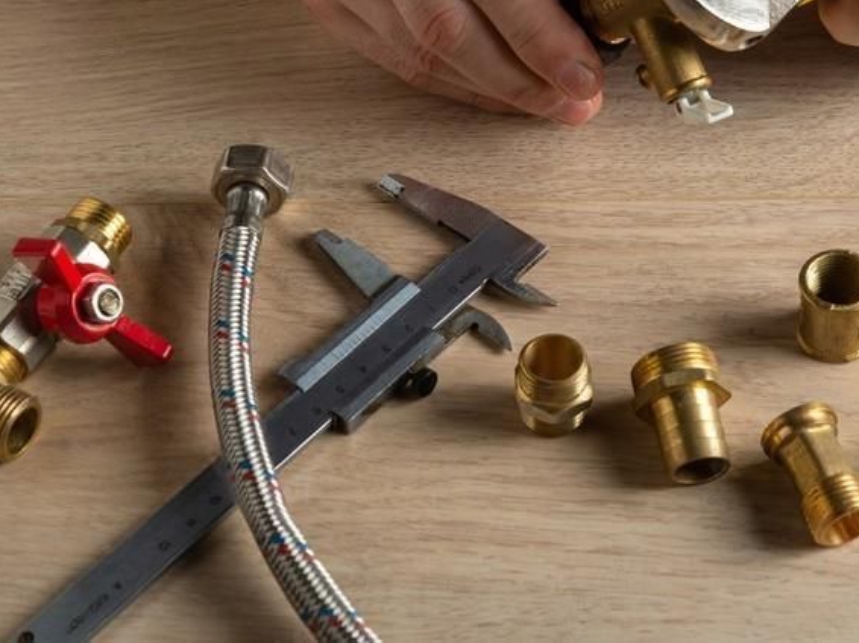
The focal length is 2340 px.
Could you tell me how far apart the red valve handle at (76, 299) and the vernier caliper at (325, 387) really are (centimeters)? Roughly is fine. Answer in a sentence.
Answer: The vector from the red valve handle at (76, 299) to the vernier caliper at (325, 387) has a length of 8 cm.
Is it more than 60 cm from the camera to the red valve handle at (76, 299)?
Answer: yes
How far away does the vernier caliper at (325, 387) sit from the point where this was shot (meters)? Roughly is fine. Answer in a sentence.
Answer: The vernier caliper at (325, 387) sits 0.76 m from the camera.
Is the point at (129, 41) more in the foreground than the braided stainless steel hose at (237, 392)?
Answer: no
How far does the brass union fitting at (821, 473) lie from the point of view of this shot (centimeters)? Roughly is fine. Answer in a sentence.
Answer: In camera coordinates, the brass union fitting at (821, 473) has a depth of 73 cm.
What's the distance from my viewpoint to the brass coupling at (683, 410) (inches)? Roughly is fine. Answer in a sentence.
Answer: From the lens, the brass coupling at (683, 410) is about 29 in away.
